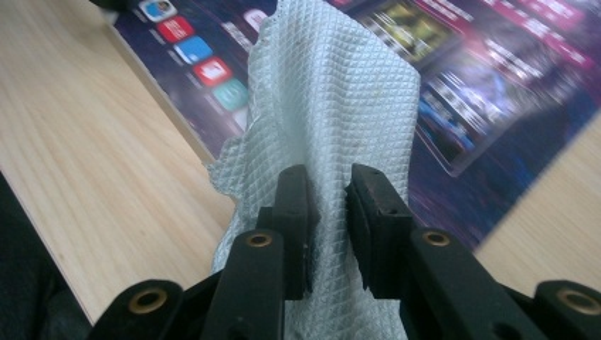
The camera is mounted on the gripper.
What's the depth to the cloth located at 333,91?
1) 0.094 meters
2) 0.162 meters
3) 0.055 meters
1
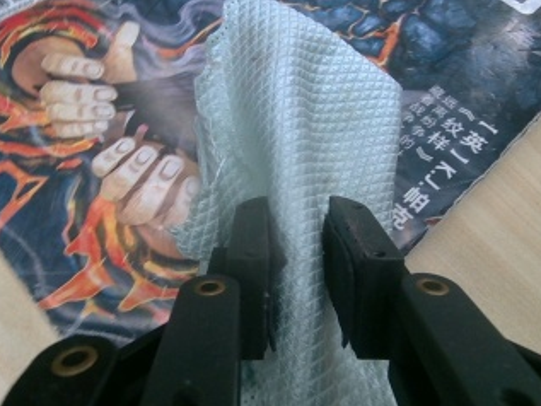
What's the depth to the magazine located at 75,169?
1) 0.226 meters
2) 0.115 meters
2
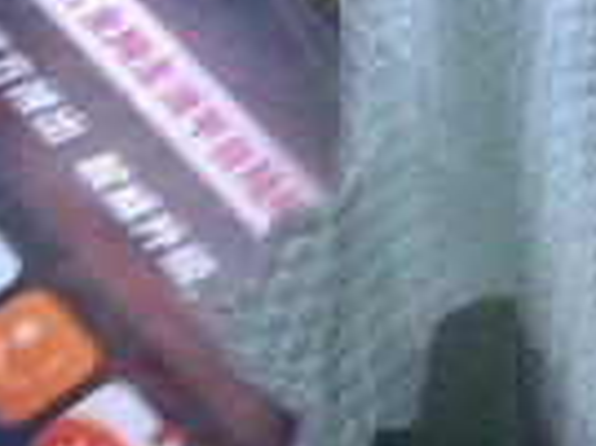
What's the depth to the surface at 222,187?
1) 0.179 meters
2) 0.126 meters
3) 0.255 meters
2
